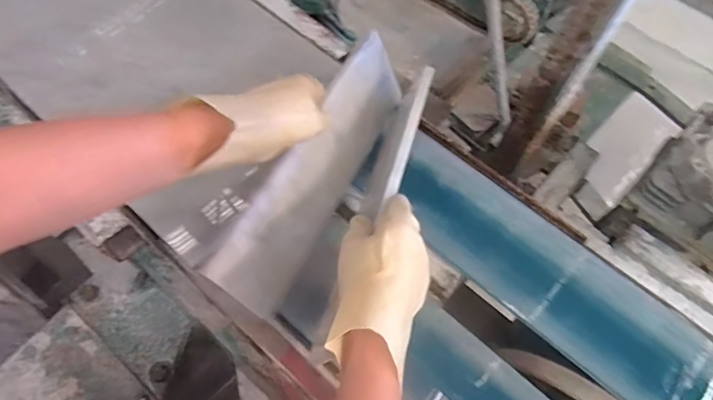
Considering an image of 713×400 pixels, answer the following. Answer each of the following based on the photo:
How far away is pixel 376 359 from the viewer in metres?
0.322

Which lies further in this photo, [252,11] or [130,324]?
[130,324]

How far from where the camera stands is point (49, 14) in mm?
690

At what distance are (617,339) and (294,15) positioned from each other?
0.582m

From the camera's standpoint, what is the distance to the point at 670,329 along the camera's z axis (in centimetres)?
50.1

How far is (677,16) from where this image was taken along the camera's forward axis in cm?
173.4

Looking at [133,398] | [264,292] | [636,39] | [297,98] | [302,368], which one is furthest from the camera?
[636,39]

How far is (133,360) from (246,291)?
0.471 meters

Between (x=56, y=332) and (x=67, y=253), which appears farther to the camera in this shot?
(x=67, y=253)

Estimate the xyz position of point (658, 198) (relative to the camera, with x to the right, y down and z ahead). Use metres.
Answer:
(0.335, -0.002, 0.557)

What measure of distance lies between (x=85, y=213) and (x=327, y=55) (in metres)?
0.409

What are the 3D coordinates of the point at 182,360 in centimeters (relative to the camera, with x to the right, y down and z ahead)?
(-24.9, 23.0, 71.7)

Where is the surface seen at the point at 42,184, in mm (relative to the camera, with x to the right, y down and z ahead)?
(-188, -9, 300)

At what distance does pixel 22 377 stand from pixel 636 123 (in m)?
1.552

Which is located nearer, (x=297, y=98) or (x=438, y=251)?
(x=297, y=98)

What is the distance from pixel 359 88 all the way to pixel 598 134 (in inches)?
47.09

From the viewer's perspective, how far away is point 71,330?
0.846 metres

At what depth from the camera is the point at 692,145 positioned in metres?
0.534

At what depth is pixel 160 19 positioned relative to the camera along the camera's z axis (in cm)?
70.1

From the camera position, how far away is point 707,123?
55.0 cm

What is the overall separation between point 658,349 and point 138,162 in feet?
1.654

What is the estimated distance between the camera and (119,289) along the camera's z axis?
0.854m

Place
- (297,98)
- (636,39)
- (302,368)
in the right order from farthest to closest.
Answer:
(636,39)
(302,368)
(297,98)
